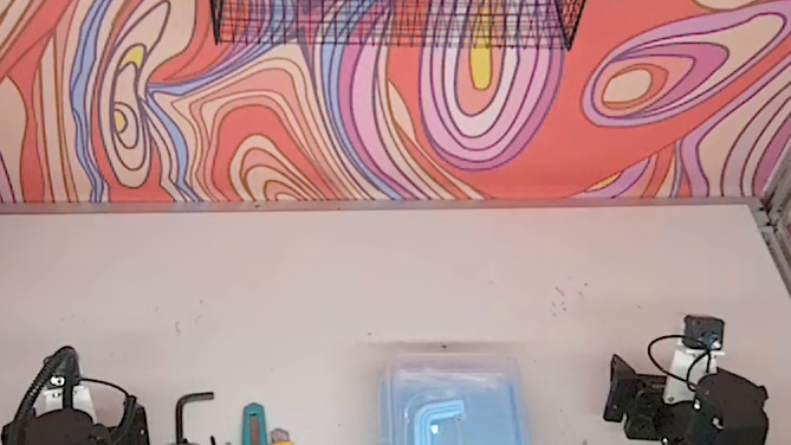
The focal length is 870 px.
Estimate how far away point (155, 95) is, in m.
1.142
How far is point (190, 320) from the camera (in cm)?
111.3
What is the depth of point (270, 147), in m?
1.211
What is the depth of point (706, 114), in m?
1.180
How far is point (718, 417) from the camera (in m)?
0.759
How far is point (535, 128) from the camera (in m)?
1.193
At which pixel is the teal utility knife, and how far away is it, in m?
(255, 438), 0.984 m
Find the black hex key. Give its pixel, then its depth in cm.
(181, 401), 102.9 cm
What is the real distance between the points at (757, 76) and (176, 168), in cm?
79.5
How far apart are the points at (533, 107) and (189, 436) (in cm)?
62.8
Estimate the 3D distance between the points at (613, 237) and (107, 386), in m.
0.799
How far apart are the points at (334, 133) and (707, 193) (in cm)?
56.8
